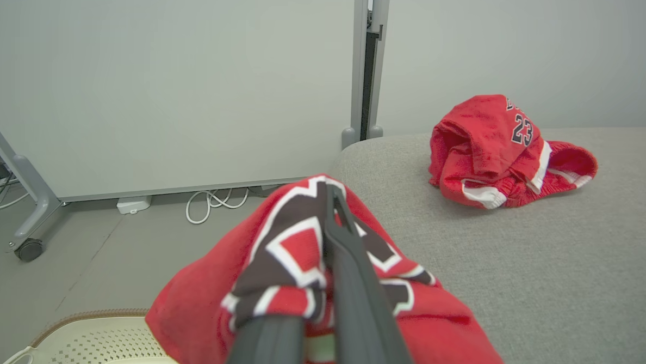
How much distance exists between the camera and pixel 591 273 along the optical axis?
23.6cm

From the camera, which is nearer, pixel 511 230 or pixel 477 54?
pixel 511 230

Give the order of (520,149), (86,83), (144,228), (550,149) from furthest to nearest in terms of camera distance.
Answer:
1. (144,228)
2. (86,83)
3. (550,149)
4. (520,149)

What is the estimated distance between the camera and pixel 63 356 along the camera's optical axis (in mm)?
430

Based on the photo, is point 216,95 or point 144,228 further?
point 144,228

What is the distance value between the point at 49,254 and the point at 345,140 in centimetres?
92.3

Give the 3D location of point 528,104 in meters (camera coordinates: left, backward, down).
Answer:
(-0.595, -0.747, -0.223)

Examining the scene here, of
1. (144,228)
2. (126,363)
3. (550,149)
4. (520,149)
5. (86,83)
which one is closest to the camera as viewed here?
(520,149)

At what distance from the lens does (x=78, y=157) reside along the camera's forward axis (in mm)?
736

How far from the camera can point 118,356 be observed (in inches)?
19.53

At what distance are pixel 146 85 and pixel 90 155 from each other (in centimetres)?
29.9

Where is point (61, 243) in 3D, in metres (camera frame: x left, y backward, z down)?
(0.786, -0.763, 0.186)

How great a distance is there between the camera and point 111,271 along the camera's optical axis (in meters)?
0.68

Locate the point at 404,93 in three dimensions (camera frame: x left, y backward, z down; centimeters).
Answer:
(-22.1, -71.5, -24.0)

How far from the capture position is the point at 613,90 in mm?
724

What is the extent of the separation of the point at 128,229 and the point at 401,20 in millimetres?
957

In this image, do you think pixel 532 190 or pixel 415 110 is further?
pixel 415 110

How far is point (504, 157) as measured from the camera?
0.875 feet

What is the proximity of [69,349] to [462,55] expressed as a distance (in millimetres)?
1028

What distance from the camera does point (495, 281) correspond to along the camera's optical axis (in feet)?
0.78

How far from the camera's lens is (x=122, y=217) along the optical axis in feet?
2.78

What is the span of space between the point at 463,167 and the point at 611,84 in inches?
33.43

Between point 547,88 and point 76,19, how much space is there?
1.18 m
